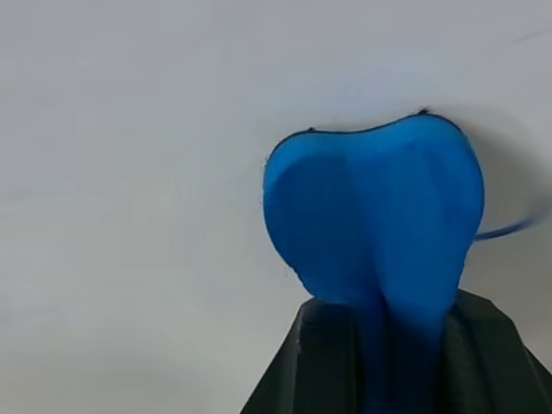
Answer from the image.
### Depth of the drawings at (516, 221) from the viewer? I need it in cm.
About 9.7 centimetres

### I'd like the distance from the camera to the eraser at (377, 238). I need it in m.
About 0.081 metres

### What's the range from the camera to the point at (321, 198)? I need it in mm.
About 82 millimetres

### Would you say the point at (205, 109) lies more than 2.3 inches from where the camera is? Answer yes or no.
Yes

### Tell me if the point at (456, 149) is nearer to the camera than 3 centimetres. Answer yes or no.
No

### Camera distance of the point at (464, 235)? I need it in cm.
About 7.9 centimetres

